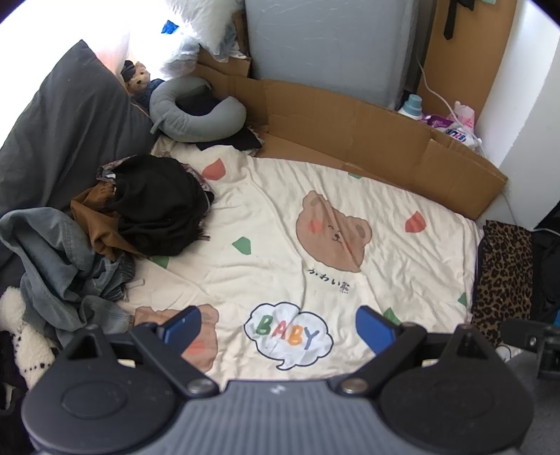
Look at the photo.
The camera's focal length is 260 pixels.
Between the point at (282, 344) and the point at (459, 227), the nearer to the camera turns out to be the point at (282, 344).
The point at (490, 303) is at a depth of 0.443 m.
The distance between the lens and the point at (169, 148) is 0.717 m.
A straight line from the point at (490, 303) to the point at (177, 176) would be 0.825 m long.
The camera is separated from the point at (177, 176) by 0.603 m.
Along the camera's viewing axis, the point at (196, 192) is 0.616 m out.
